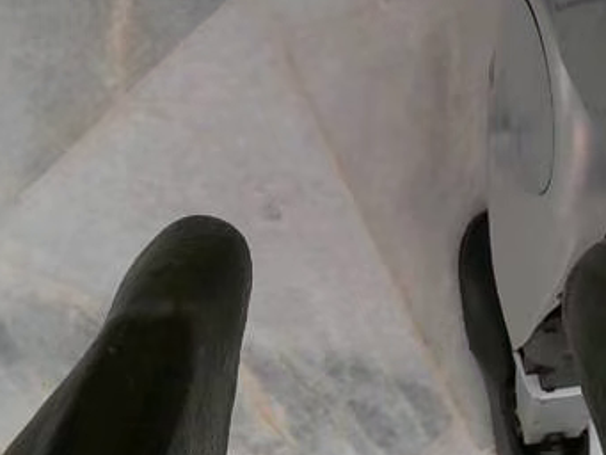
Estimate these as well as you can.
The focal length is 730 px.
What is the depth value of point (502,363)? Round it.
=> 50 centimeters
which one is more distant point (191,228) or point (528,343)
=> point (528,343)
Please report the distance between the lens and point (176,383). Round it.
=> 7 centimeters
Guess how far point (390,285) is from the lens. Round it.
=> 52 centimeters
What is the distance between point (336,27) and point (176,383), measured point to point? Round it.
=> 48 centimeters
Tell me the distance from the viewpoint to point (336,27). Round it.
=> 52 centimeters
What is the true 3D distance from point (528,343) to point (502,363)? Round it.
=> 23 centimeters
Distance of point (93,271) from camera < 100 centimeters?
=> yes
